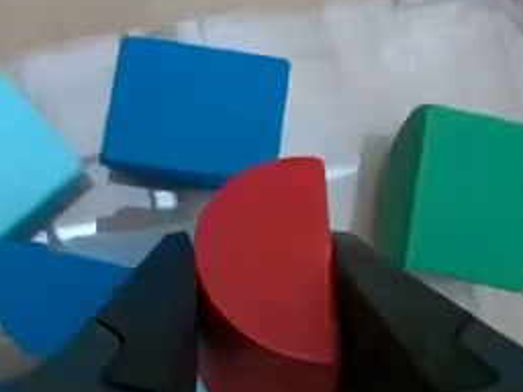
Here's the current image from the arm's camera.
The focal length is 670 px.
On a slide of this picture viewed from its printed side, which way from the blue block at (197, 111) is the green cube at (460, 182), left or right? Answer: right
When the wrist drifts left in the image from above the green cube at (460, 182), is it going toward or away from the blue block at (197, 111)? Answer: toward
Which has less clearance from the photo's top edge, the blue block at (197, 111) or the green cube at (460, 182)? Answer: the blue block
